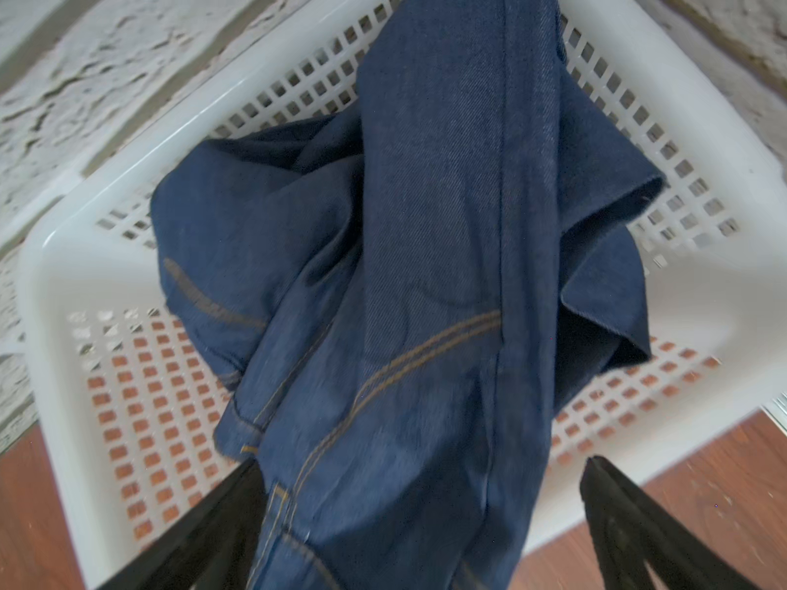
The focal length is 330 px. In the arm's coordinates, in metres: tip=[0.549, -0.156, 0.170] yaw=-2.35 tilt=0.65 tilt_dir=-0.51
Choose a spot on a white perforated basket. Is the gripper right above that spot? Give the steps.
White perforated basket: pixel (748, 283)
Spot straight below the gripper: (447, 433)
Error right in the picture ≈ 0.131 m
Error up in the picture ≈ 0.058 m
Picture right, in the arm's axes = (cos(yaw), sin(yaw)) = (cos(-2.35), sin(-2.35)) = (-0.703, -0.711)
Picture up, in the arm's axes = (-sin(yaw), cos(yaw)) = (0.711, -0.703)
Move = error right × picture right + error up × picture up = 0.131 × (-0.703, -0.711) + 0.058 × (0.711, -0.703) = (-0.051, -0.134) m
Target = tip + move = (0.549, -0.156) + (-0.051, -0.134) = (0.498, -0.290) m
Length of the move = √((-0.051)² + (-0.134)²) = 0.143 m
Lined up (within 0.02 m)? 0.143 ≥ 0.02, so no
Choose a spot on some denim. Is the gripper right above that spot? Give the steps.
Denim: pixel (404, 283)
Spot straight below the gripper: (447, 433)
Error right in the picture ≈ -0.015 m
Error up in the picture ≈ 0.058 m
Picture right, in the arm's axes = (cos(yaw), sin(yaw)) = (cos(-2.35), sin(-2.35)) = (-0.703, -0.711)
Picture up, in the arm's axes = (-sin(yaw), cos(yaw)) = (0.711, -0.703)
Move = error right × picture right + error up × picture up = -0.015 × (-0.703, -0.711) + 0.058 × (0.711, -0.703) = (0.052, -0.030) m
Target = tip + move = (0.549, -0.156) + (0.052, -0.030) = (0.601, -0.186) m
Length of the move = √(0.052² + (-0.030)²) = 0.060 m
Lined up (within 0.02 m)? 0.060 ≥ 0.02, so no
